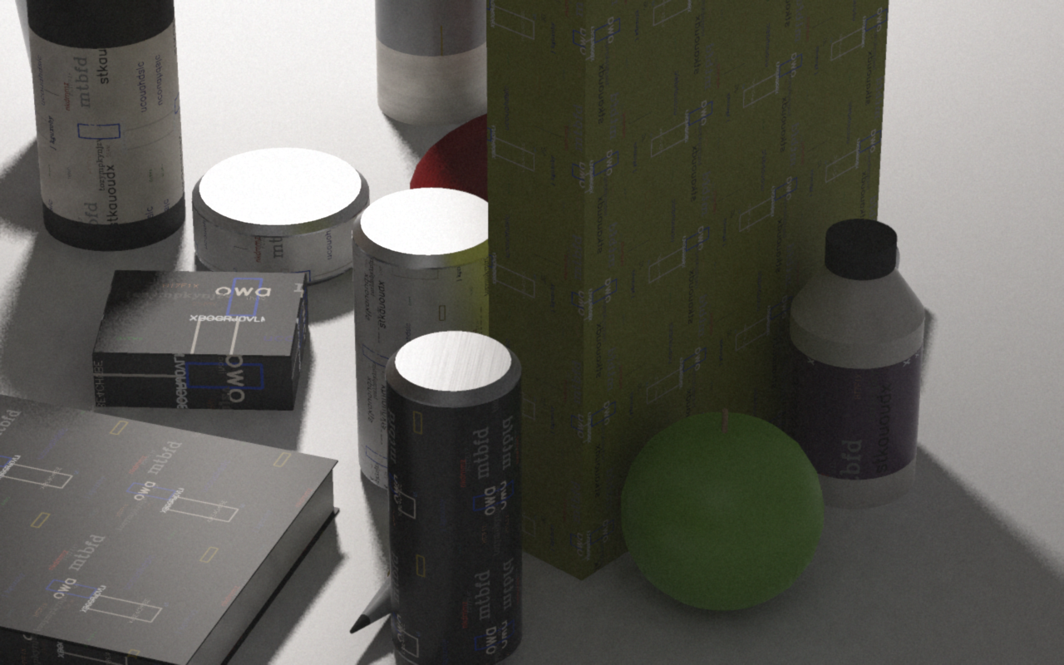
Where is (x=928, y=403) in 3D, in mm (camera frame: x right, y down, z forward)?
(178, 32, 1654)

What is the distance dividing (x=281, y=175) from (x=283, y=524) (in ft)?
0.947

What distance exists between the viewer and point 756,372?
1578mm

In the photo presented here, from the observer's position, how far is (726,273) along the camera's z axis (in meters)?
1.534

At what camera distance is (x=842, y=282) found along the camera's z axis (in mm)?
1541

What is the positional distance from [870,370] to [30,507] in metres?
0.356

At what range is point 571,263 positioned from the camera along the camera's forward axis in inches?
57.48

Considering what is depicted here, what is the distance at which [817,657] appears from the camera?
1486 millimetres

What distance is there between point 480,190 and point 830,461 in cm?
30.9

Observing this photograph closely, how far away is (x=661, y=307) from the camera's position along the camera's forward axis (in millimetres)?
1506

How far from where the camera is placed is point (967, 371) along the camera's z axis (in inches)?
66.04

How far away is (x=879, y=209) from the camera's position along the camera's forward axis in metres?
1.810

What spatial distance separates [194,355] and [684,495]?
273 mm

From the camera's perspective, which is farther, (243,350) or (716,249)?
(243,350)

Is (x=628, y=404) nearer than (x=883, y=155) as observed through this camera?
Yes

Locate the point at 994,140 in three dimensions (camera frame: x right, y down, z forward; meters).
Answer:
(0.235, -0.097, 1.872)

